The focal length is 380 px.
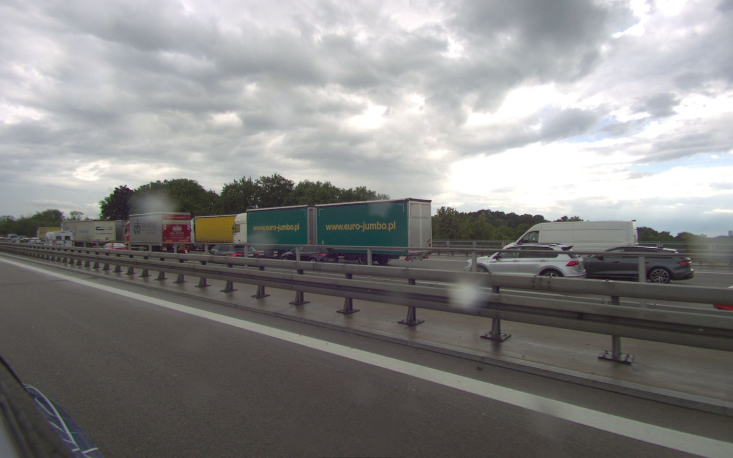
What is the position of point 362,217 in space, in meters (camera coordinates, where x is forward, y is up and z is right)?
(23.97, 0.62, 0.09)

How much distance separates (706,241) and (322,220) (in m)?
23.7

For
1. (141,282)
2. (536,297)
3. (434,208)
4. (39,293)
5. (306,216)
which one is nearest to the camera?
(536,297)

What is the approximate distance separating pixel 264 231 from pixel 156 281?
19.0 metres

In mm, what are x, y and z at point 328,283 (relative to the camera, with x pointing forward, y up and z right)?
(11468, -1614, -968)

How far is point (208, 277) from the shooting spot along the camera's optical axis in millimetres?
9258

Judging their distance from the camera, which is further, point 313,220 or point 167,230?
point 167,230

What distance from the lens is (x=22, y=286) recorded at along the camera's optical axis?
1146 centimetres

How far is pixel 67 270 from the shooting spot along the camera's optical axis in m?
16.4

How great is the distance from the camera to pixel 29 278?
13.7m

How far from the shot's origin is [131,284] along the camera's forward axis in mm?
11238

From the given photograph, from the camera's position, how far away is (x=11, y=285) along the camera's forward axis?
11.7m

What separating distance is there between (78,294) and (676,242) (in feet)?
99.7

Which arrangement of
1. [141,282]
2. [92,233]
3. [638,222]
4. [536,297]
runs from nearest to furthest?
[536,297]
[141,282]
[638,222]
[92,233]

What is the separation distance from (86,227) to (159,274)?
47.0 m

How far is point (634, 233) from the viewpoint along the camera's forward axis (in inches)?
725

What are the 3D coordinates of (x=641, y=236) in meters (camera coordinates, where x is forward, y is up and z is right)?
(18.26, -0.39, 13.45)

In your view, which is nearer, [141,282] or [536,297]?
[536,297]

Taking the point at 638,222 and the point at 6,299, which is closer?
the point at 6,299

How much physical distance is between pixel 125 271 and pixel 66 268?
190 inches

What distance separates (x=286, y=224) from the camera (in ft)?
94.9

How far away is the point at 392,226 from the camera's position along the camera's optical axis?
73.5 ft

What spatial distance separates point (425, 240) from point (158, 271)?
14095mm
